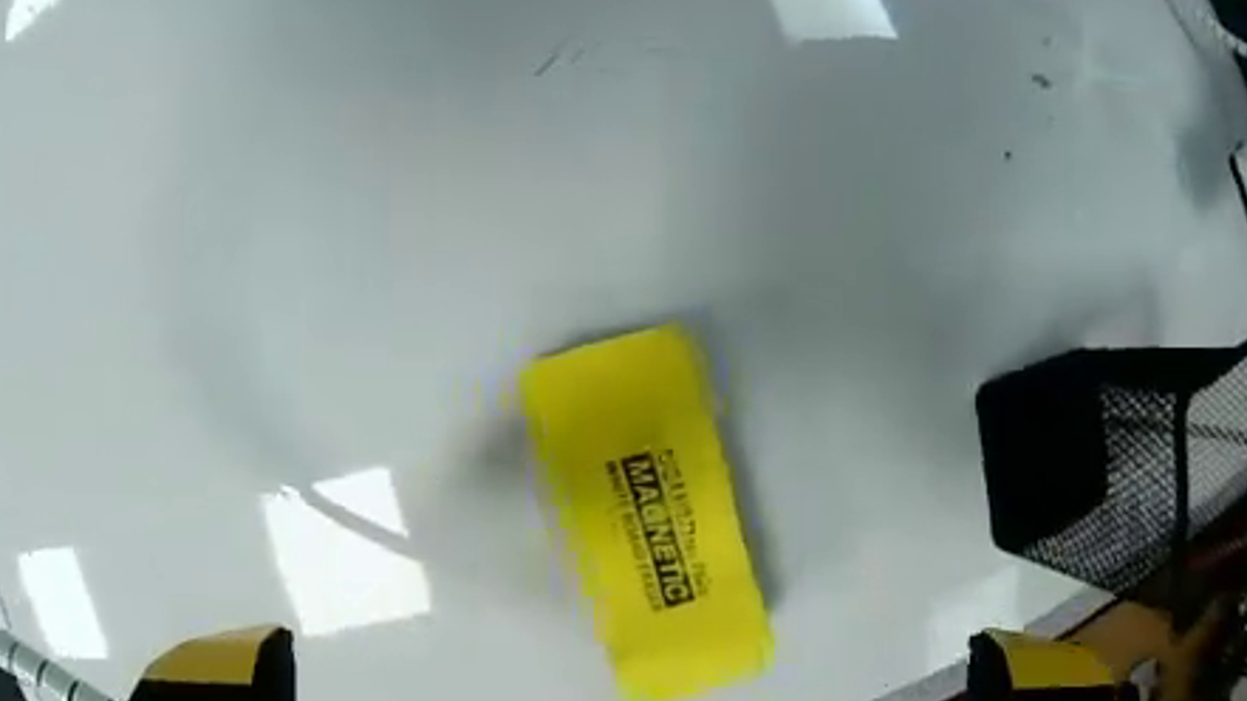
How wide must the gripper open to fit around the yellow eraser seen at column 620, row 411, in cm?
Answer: That'd be about 4.6cm.
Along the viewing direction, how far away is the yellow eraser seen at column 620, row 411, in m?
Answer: Around 0.158m.
